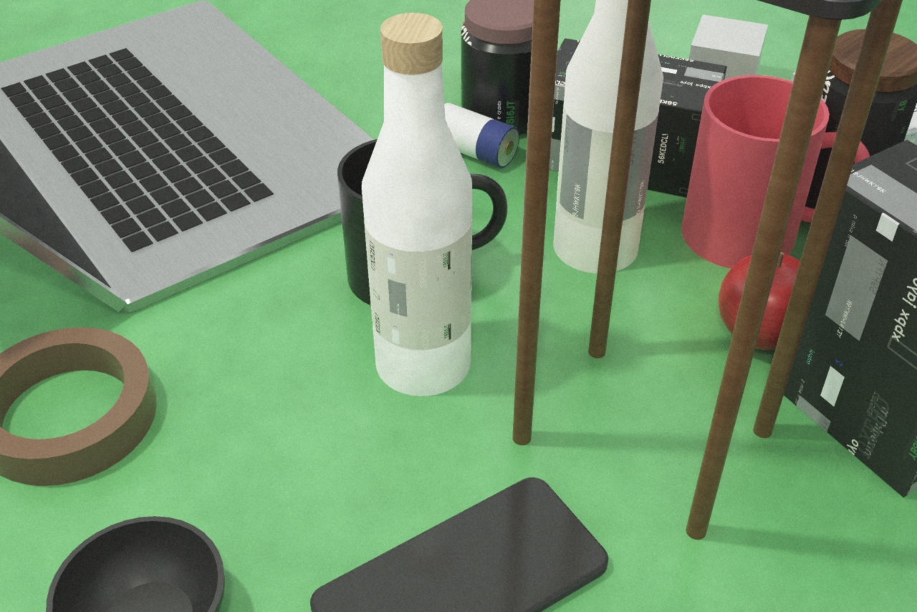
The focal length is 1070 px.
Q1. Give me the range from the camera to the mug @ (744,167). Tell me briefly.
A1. From the viewpoint of this photo, the mug @ (744,167) is 68.4 cm away.

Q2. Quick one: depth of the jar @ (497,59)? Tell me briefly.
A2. The depth of the jar @ (497,59) is 80.5 cm.

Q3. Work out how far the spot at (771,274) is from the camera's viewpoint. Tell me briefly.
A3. The camera is separated from the spot at (771,274) by 44.8 cm.

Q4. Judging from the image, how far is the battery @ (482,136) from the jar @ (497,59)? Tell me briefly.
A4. The distance separating the battery @ (482,136) and the jar @ (497,59) is roughly 5.8 cm.

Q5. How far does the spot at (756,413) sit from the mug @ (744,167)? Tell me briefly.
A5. distance from the mug @ (744,167) to the spot at (756,413) is roughly 15.9 cm

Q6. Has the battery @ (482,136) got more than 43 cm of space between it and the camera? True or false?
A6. true

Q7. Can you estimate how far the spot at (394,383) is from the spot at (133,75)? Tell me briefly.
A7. As the crow flies, the spot at (133,75) to the spot at (394,383) is 42.0 cm.

